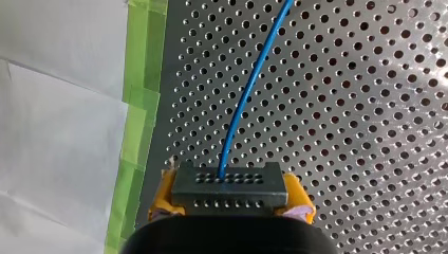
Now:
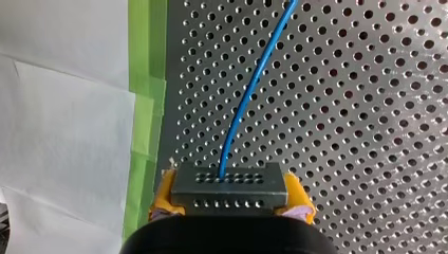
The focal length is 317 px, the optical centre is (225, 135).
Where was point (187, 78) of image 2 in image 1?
[181, 93]
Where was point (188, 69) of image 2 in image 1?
[183, 84]
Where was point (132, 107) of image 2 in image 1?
[124, 117]
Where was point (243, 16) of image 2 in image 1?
[239, 38]
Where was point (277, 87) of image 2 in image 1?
[267, 107]
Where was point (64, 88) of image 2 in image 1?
[56, 93]
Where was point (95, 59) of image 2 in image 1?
[90, 68]
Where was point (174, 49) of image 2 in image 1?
[170, 64]
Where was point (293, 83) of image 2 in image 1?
[283, 104]
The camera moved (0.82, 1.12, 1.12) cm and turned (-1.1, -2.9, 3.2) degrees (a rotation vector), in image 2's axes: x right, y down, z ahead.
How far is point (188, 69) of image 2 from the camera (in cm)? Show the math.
Same point in image 1: (183, 84)
Lens distortion: small
Corrected for the turn = (183, 84) rotated by (1.1, 2.9, -3.2) degrees = (196, 80)
Shift in y = 80 - 69 = 11 px
Pixels from centre = 80 - 135 = -55 px
Depth = (focal length * move down - pixels from centre * move ahead) / shift = (317 * 1.12 - (-55) * 1.12) / 11 = (355.04 - (-61.6)) / 11 = 416.64 / 11 = 37.9 cm
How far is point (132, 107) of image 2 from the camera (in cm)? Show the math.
Same point in image 1: (124, 117)
Lens distortion: small
Corrected for the turn = (124, 117) rotated by (1.1, 2.9, -3.2) degrees = (140, 116)
Shift in y = 116 - 107 = 9 px, too small to triangulate
Estimated depth ≈ 42.2 cm
